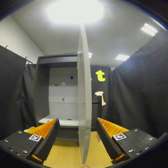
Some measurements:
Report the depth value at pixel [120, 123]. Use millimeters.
Pixel [120, 123] sits about 948 millimeters away.
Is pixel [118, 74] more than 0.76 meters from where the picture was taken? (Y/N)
Y
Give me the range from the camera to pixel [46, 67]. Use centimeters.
69.5 centimeters from the camera.
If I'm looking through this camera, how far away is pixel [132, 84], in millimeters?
It's about 921 millimeters away.
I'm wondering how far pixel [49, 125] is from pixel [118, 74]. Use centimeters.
Looks like 150.1 centimeters.
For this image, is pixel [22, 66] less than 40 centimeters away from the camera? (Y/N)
N
